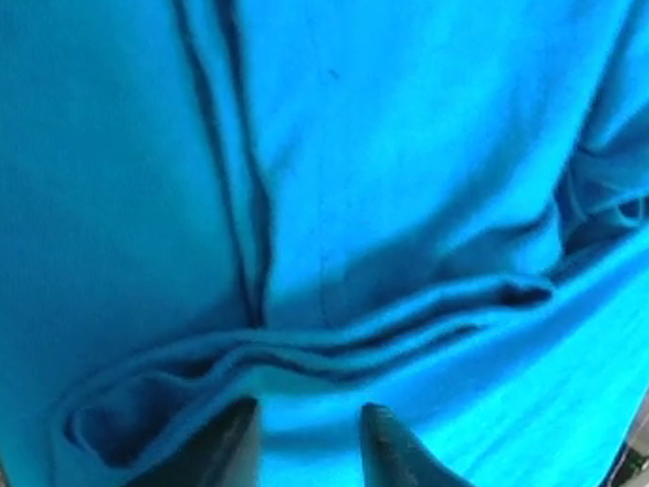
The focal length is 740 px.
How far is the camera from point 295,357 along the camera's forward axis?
143mm

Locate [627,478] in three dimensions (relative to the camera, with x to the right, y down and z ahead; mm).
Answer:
(195, 152, 462)

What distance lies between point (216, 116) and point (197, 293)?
0.032 meters

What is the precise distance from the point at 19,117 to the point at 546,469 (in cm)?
23.9

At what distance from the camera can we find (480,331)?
0.177 meters

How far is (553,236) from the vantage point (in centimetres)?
18.2

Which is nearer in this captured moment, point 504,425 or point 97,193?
point 97,193

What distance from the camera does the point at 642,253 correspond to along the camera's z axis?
0.694 ft

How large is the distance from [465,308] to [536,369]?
0.179 ft

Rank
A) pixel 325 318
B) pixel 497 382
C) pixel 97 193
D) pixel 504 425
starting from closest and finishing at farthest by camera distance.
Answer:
1. pixel 97 193
2. pixel 325 318
3. pixel 497 382
4. pixel 504 425

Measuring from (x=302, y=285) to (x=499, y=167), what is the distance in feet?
0.167

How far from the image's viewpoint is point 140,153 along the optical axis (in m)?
0.106

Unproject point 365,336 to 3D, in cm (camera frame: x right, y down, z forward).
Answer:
(0.8, 2.0, 15.4)

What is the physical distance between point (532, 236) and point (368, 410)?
67mm

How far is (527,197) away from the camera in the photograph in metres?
0.166

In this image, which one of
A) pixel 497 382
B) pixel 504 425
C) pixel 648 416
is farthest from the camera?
pixel 648 416

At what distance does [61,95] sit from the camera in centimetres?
9.4

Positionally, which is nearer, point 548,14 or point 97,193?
point 97,193

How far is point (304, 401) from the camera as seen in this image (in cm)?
15.0

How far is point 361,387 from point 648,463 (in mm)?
377

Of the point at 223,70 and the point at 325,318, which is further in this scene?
the point at 325,318

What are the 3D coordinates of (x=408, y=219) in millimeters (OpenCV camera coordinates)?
(17, -4, 148)

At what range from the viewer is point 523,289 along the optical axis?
0.597ft
